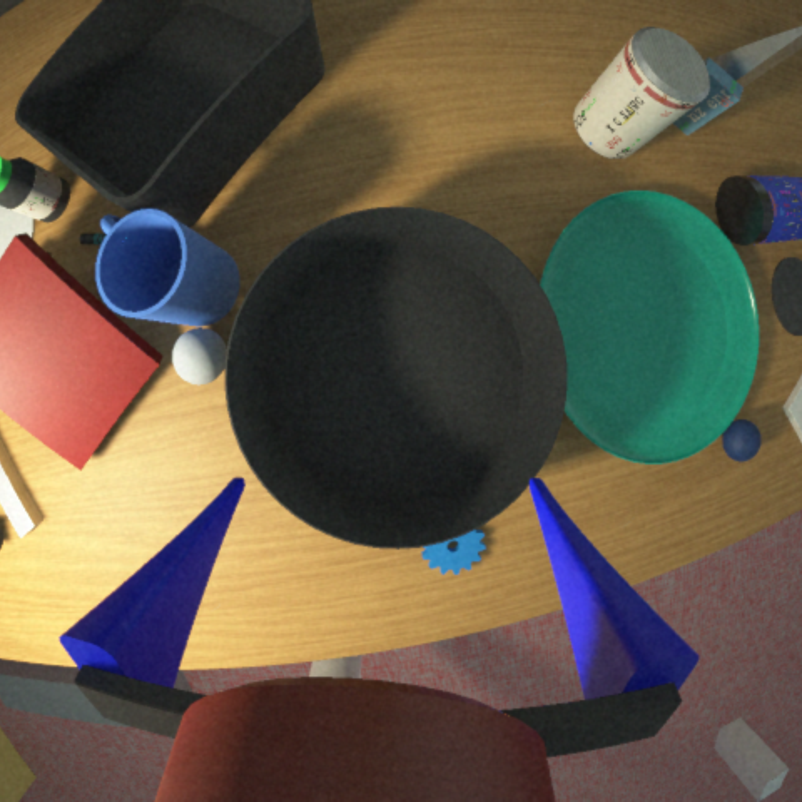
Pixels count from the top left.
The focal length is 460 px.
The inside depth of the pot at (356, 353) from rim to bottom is 3.1 in.
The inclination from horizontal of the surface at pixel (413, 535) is 89 deg.
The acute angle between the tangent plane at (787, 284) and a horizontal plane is 0 deg.
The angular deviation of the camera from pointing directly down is 6 deg.
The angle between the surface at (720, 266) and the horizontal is 20 deg.
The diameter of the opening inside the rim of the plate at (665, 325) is 9.1 in.
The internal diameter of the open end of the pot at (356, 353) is 8.1 in.
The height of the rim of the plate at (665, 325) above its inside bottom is 0.6 in.
